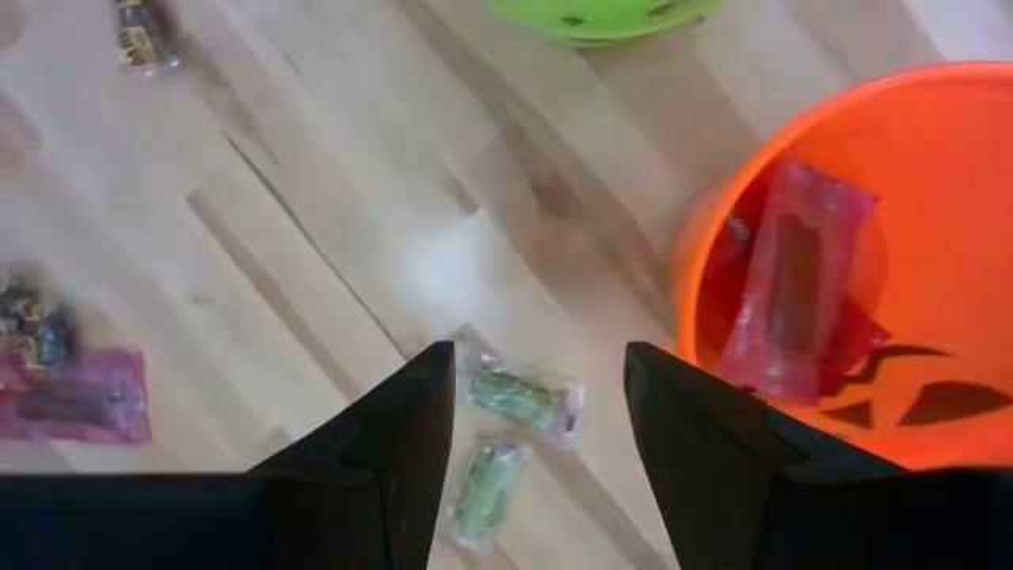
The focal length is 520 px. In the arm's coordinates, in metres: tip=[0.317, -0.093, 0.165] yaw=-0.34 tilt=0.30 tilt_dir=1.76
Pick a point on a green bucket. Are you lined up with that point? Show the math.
Green bucket: at (603, 29)
Spot straight below the gripper: (572, 287)
Error right in the picture: about 0.011 m
Error up in the picture: about 0.103 m
Picture right, in the arm's axes = (cos(yaw), sin(yaw)) = (cos(-0.34), sin(-0.34)) = (0.943, -0.333)
Picture up, in the arm's axes = (-sin(yaw), cos(yaw)) = (0.333, 0.943)
Move = error right * picture right + error up * picture up = 0.011 * (0.943, -0.333) + 0.103 * (0.333, 0.943) = (0.045, 0.093) m
Goal = tip + move = (0.317, -0.093) + (0.045, 0.093) = (0.362, 0.000) m
Length of the move = sqrt(0.045^2 + 0.093^2) = 0.103 m
Lined up (within 0.02 m)? 0.103 >= 0.02, so no
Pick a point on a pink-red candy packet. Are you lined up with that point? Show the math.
Pink-red candy packet: at (817, 211)
Spot straight below the gripper: (572, 287)
Error right in the picture: about 0.116 m
Error up in the picture: about 0.041 m
Picture right, in the arm's axes = (cos(yaw), sin(yaw)) = (cos(-0.34), sin(-0.34)) = (0.943, -0.333)
Picture up, in the arm's axes = (-sin(yaw), cos(yaw)) = (0.333, 0.943)
Move = error right * picture right + error up * picture up = 0.116 * (0.943, -0.333) + 0.041 * (0.333, 0.943) = (0.123, 0.000) m
Goal = tip + move = (0.317, -0.093) + (0.123, 0.000) = (0.440, -0.093) m
Length of the move = sqrt(0.123^2 + 0.000^2) = 0.123 m
Lined up (within 0.02 m)? 0.123 >= 0.02, so no
